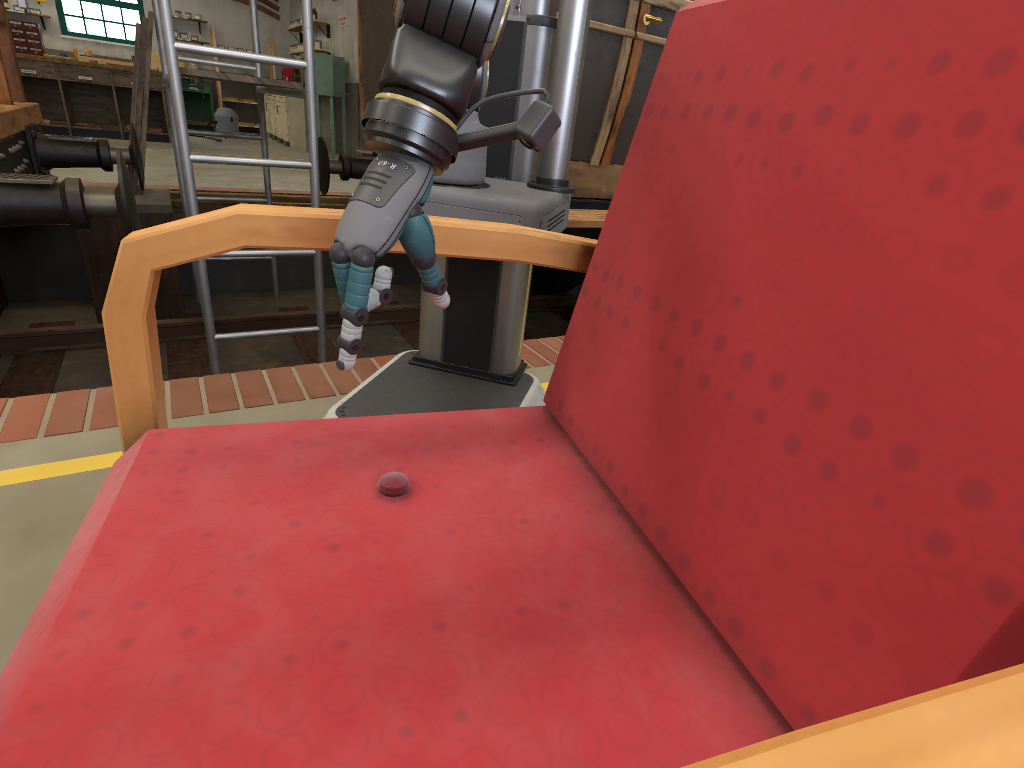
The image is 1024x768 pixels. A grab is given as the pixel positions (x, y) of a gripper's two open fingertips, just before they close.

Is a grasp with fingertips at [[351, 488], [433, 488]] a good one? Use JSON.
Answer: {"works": true}

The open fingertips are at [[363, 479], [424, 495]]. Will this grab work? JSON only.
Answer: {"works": true}

